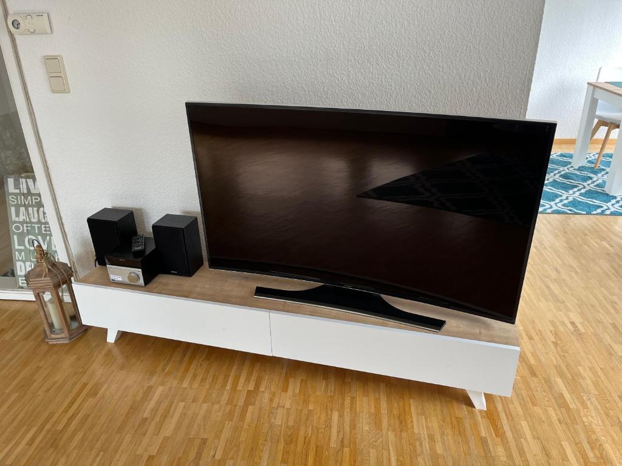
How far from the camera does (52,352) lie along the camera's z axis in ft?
7.71

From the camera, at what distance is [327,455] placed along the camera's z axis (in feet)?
5.83

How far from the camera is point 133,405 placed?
2.03 m

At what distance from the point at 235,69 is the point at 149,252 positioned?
2.95 ft

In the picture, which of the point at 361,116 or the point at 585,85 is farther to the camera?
the point at 585,85

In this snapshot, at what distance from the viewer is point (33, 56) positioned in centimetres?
217

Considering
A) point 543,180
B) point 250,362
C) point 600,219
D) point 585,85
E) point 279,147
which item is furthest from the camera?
point 585,85

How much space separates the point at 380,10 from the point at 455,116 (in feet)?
1.88

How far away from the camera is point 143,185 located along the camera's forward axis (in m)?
2.40

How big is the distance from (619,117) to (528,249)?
357cm

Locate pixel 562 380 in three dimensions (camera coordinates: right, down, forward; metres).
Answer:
(1.09, 0.64, 2.10)

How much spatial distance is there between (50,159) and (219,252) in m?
1.03

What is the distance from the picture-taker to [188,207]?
241 cm

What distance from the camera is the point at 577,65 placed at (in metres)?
5.00

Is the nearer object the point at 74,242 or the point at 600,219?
the point at 74,242

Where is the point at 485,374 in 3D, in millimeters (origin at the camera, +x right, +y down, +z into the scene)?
(663, 539, 1843)

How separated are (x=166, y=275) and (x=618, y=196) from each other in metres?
3.70

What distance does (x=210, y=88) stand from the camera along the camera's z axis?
2.10 meters

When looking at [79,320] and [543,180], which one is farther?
[79,320]

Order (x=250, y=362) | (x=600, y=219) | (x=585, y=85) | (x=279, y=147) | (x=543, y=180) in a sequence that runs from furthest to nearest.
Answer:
(x=585, y=85) → (x=600, y=219) → (x=250, y=362) → (x=279, y=147) → (x=543, y=180)

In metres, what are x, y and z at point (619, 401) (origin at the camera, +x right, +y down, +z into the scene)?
(1.26, 0.69, 1.98)

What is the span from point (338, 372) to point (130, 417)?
89 centimetres

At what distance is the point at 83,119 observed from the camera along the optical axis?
228 cm
